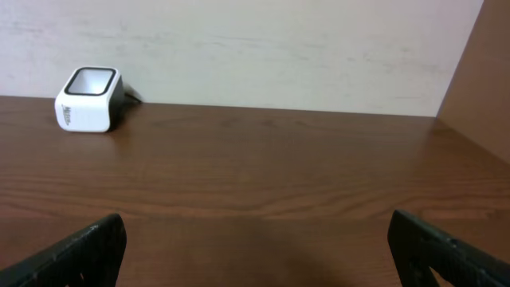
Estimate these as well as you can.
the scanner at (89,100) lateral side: left
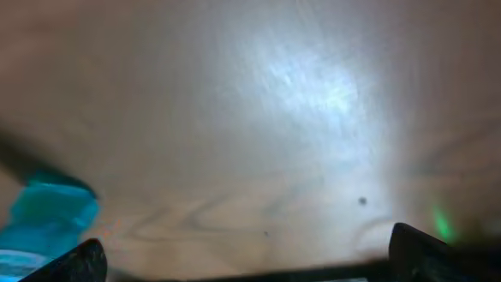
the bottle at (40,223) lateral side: left
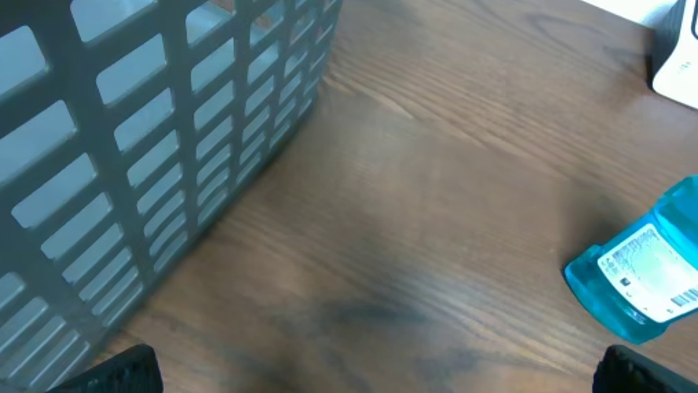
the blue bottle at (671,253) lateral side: right
